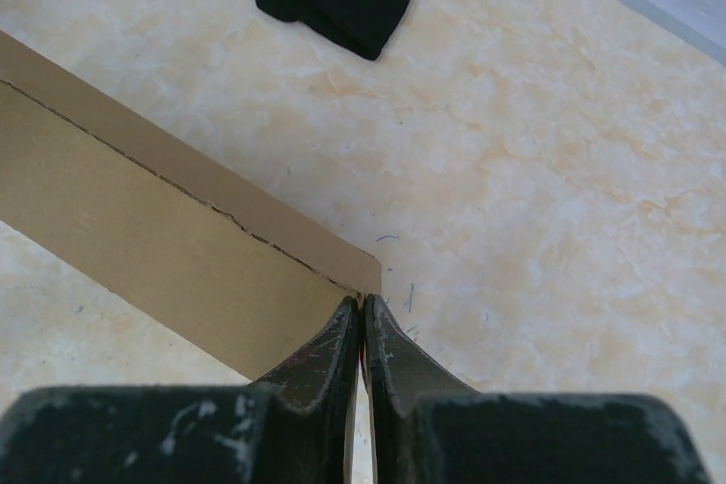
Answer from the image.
The approach depth from the fingertips to the black cloth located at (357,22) is about 13.3 inches.
Depth-wise, along the approach, the cardboard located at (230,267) lies in front of the fingers by 1.1 inches.
The side-to-side move that centers the gripper on the cardboard is 2.2 inches left.
Measured against the claw, the black cloth lies left.
